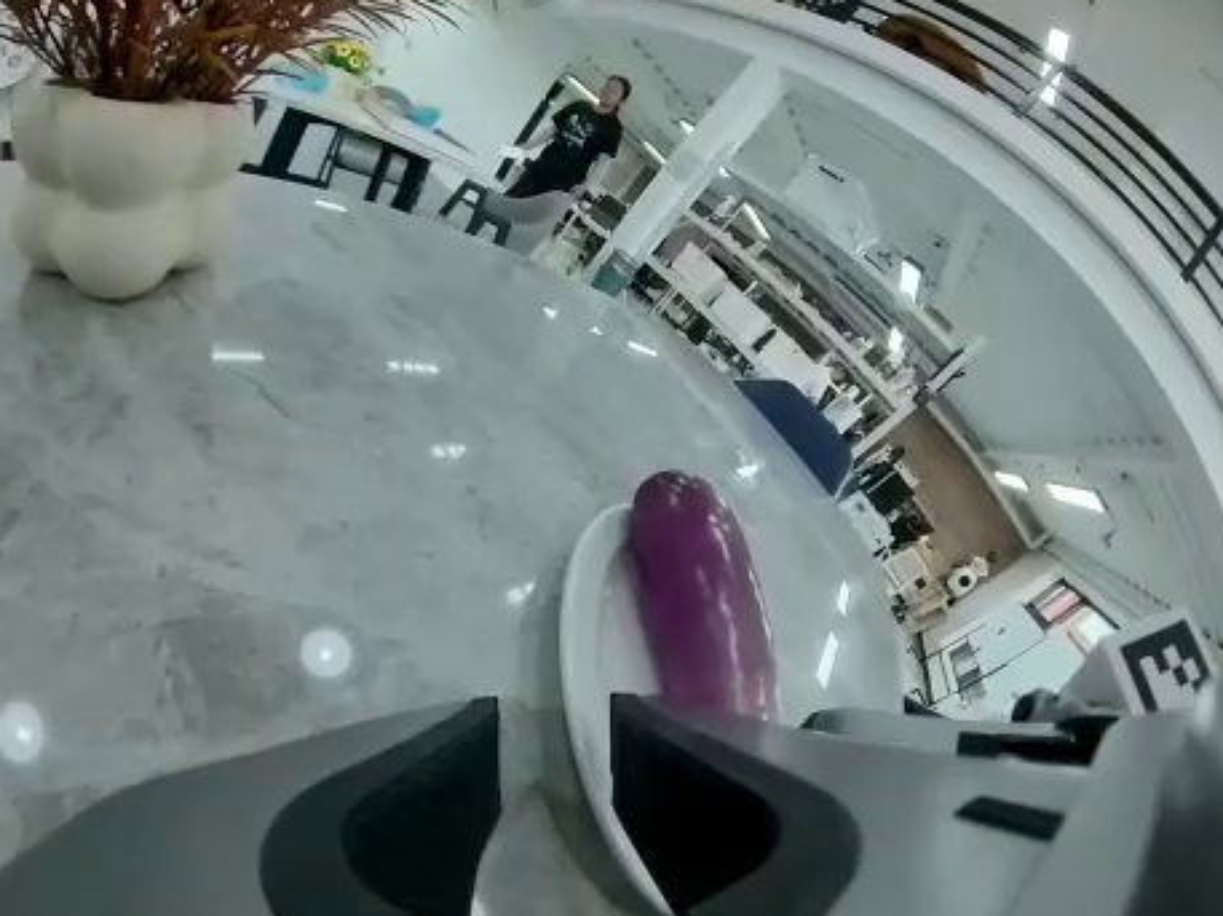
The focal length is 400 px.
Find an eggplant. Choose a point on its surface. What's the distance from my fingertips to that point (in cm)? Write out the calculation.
Where the fingertips would meet: pixel (585, 689), depth ≈ 11.0 cm
Eggplant: pixel (702, 601), depth ≈ 15.8 cm
Forward = object depth - fingertip depth = 15.8 - 11.0 = 4.8 cm
Right of the fingertips ≈ 5.1 cm
Down from the fingertips ≈ -1.3 cm
Total distance = √(forward² + right² + down²) = √(4.8² + 5.1² + (-1.3)²) = 7.1 cm
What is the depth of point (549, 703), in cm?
13.0
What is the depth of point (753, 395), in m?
0.891
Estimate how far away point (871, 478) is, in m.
4.205
